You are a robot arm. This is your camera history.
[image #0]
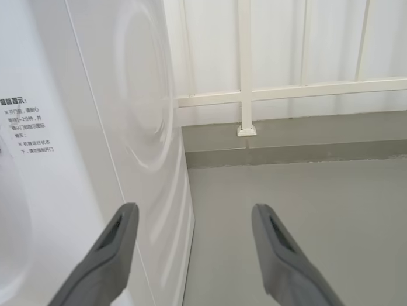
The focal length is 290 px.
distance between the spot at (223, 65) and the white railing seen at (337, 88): 432 millimeters
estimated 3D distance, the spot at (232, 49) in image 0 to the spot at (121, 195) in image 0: 1000 millimeters
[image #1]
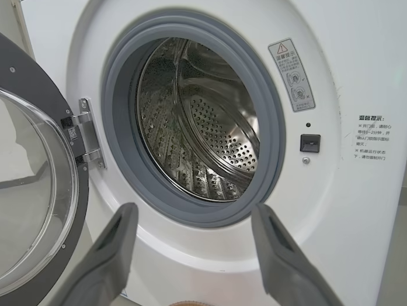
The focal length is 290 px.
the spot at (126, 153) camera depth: 541 millimeters
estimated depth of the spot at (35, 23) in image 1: 500 millimeters
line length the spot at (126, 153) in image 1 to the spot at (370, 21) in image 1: 413 millimeters
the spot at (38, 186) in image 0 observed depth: 239 millimeters
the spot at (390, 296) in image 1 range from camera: 658 millimeters
